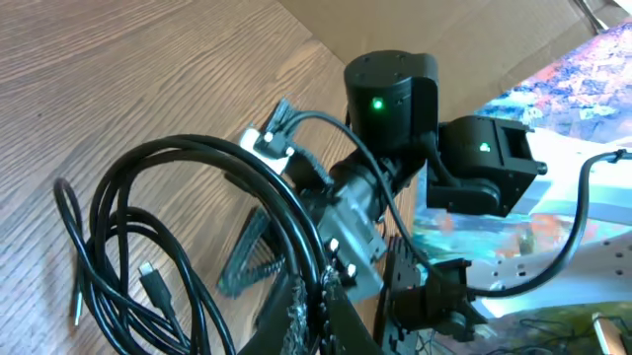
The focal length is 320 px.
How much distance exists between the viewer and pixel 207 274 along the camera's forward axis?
1.296 ft

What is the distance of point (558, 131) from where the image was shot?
0.834 meters

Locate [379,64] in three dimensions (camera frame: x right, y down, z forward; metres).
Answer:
(0.047, -0.085, 0.241)

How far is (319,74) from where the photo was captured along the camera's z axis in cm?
76.0

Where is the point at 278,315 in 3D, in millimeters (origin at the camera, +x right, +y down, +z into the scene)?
(-8, 29, 67)

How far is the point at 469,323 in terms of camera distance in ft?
1.342

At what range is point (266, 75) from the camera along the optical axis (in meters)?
0.638

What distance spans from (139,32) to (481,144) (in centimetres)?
51.7

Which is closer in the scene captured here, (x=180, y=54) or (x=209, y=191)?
(x=209, y=191)

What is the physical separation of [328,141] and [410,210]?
251 mm

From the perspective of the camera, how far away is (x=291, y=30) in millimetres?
773

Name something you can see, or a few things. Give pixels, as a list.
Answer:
- cables [188,146]

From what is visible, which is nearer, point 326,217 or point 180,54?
point 326,217

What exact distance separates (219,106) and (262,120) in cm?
7.9

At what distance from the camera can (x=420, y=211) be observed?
2.543 feet

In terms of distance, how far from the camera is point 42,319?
288 mm

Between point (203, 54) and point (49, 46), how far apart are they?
21.7 centimetres

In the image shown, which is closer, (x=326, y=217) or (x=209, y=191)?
(x=326, y=217)
